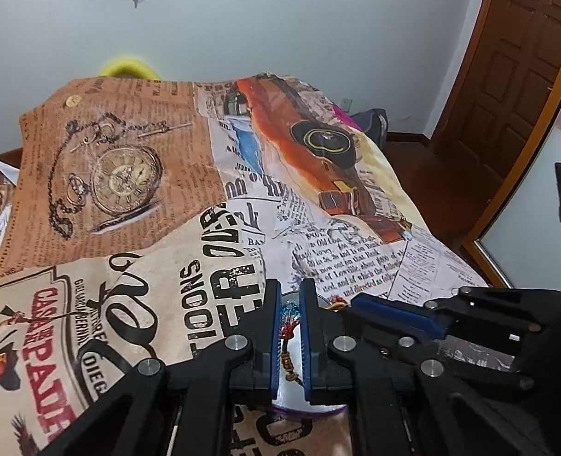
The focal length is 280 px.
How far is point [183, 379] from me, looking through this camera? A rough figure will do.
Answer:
0.07 m
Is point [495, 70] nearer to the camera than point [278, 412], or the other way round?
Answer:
Point [278, 412]
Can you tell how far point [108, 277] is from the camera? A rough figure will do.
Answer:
0.30 m
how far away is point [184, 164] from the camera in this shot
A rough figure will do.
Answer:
0.42 m
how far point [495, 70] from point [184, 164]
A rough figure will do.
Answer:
1.95 m
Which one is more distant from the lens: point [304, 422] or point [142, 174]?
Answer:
Point [142, 174]
